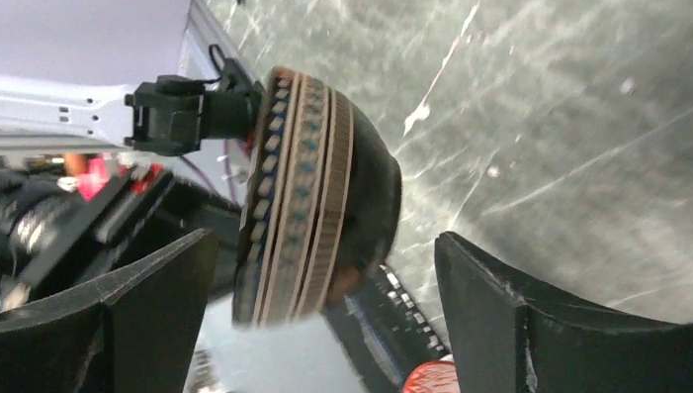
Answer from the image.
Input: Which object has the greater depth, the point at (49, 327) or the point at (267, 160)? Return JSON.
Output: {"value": "point at (267, 160)"}
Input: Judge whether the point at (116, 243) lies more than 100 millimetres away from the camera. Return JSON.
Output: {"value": true}
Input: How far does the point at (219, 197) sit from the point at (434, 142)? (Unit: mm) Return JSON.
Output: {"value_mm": 178}
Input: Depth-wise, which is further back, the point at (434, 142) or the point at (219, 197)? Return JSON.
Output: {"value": "point at (434, 142)"}
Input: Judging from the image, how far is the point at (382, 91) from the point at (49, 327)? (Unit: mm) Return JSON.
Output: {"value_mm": 341}
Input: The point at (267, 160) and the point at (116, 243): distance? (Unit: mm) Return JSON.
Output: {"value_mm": 106}
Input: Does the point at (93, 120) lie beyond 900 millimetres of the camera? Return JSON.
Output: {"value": false}
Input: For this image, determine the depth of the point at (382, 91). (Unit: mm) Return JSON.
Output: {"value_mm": 379}
